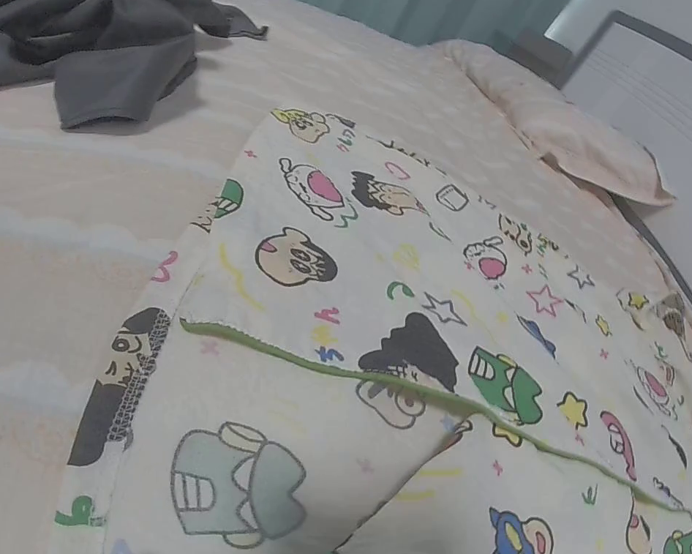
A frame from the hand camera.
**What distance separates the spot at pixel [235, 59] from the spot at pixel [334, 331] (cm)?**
35.7

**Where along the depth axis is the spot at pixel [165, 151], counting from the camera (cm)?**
21.9

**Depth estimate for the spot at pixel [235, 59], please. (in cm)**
38.5

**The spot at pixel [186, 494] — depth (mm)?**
98

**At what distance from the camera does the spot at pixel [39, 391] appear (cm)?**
10.0

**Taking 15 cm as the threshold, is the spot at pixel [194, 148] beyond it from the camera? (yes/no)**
yes

